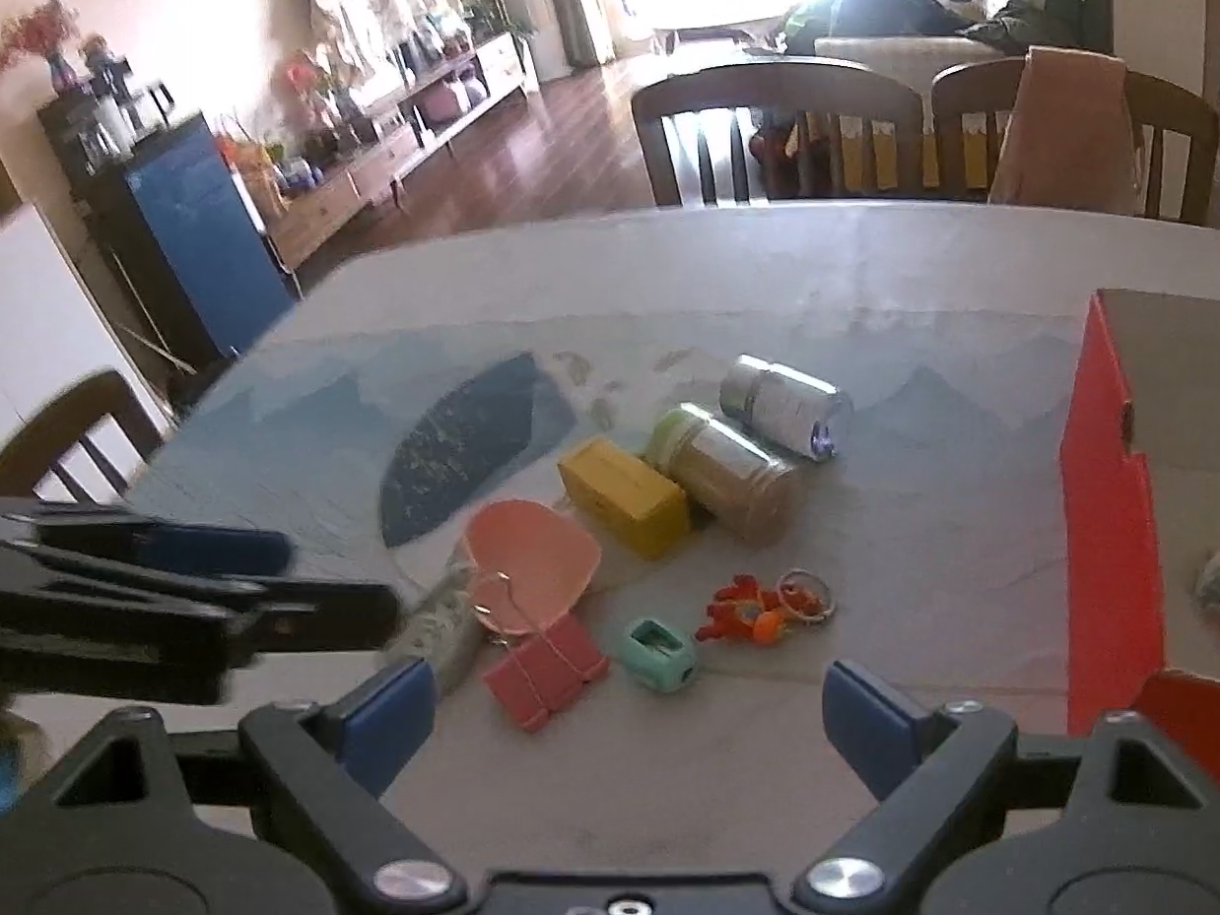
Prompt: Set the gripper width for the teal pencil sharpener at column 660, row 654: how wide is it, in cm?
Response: About 3.4 cm.

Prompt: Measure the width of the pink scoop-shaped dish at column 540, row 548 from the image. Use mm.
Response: About 67 mm.

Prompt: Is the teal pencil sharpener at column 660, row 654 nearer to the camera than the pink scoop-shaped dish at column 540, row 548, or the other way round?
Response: The teal pencil sharpener.

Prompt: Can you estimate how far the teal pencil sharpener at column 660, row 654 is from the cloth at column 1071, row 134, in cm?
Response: About 95.7 cm.

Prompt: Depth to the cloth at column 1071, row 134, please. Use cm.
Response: About 79.5 cm.

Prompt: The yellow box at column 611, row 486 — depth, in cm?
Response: About 37.5 cm.

